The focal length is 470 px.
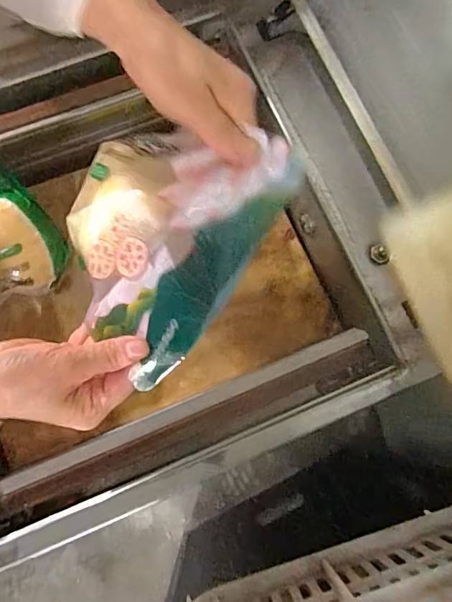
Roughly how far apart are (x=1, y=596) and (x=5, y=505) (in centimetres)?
73.9

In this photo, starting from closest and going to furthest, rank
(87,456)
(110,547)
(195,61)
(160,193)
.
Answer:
(195,61)
(160,193)
(87,456)
(110,547)

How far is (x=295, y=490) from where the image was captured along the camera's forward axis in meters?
0.97

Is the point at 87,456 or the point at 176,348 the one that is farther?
the point at 87,456

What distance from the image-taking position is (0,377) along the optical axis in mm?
301

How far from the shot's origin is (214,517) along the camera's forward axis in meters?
0.96

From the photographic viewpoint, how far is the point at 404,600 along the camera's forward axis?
30.4cm

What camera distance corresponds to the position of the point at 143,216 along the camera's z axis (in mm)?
343

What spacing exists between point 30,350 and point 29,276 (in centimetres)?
16.1

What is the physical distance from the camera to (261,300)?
510 millimetres

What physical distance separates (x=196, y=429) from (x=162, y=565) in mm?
654

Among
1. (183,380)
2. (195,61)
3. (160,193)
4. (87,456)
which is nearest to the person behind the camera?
(195,61)

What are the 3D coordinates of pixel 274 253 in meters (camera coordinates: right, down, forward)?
(0.054, -0.053, 0.517)

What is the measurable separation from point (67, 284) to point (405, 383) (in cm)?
35.9

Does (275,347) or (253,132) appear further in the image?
(275,347)

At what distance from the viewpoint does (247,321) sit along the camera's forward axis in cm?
50.4

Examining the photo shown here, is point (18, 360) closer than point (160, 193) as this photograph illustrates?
Yes

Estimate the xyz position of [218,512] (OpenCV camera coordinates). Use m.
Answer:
(-0.016, 0.441, 0.969)

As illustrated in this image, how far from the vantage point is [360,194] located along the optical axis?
44.7 cm

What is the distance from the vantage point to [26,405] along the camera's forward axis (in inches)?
12.09

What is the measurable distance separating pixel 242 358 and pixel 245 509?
59.7 centimetres

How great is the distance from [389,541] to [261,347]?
211 mm

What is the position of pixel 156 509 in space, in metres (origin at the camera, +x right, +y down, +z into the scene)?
(-0.144, 0.432, 0.965)
